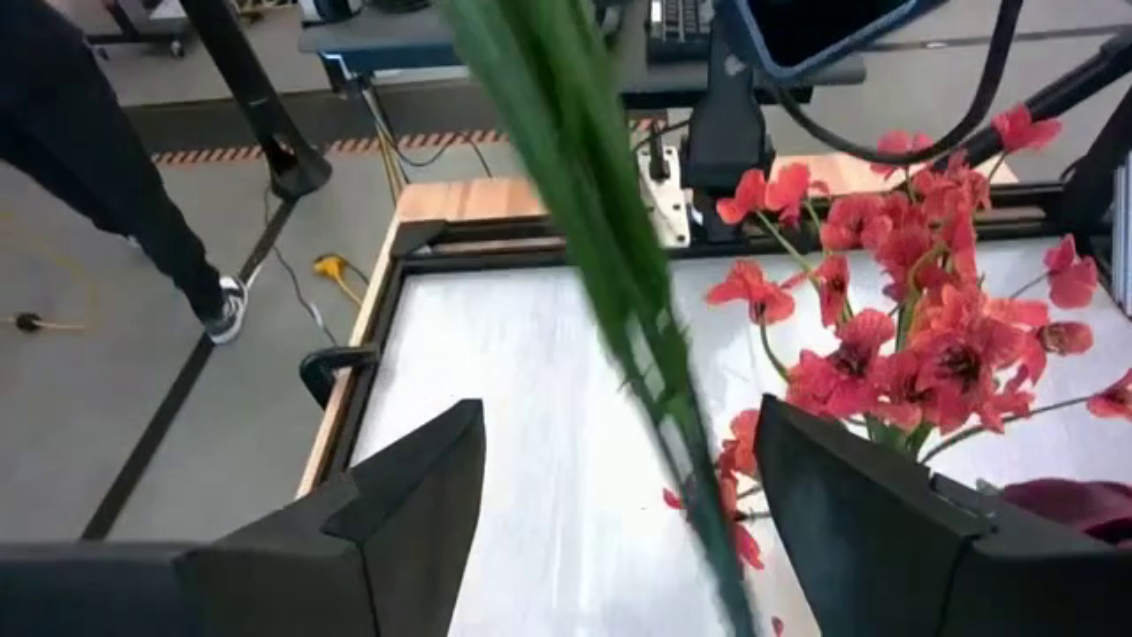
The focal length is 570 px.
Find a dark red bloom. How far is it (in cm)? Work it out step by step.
Location: (1023, 133)
Opposite edges: (1017, 105), (1039, 149)
Apparent size = √((1039 − 1017)² + (149 − 105)²) = 49 px
Physical size ≈ 2.5 cm
Depth = focal length × physical size ÷ apparent size = 570 × 2.5 ÷ 49 = 29.1 cm
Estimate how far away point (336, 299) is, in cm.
190.5
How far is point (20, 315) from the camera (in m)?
1.961
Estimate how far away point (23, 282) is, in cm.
210.7
